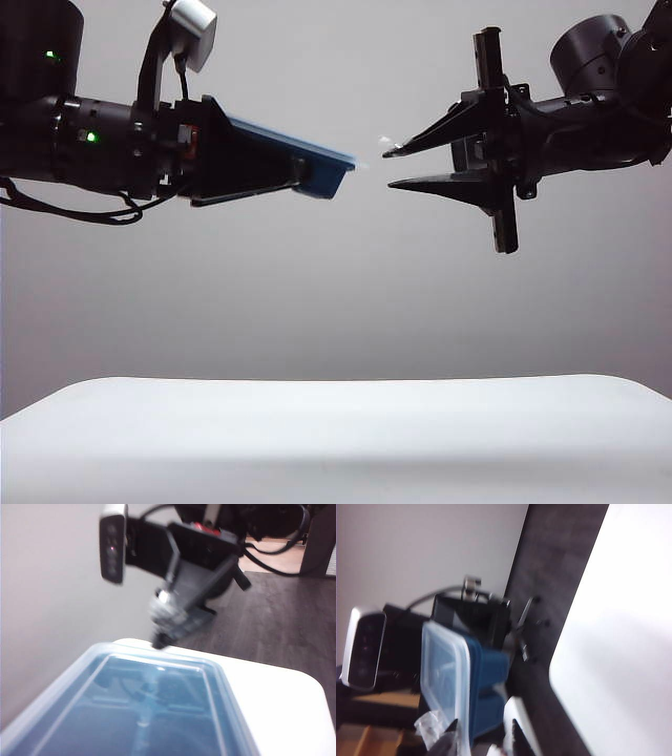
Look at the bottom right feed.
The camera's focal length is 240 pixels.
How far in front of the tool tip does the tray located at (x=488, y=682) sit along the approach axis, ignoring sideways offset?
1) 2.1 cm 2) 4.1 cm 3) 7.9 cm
2
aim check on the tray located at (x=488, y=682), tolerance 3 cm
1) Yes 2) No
1
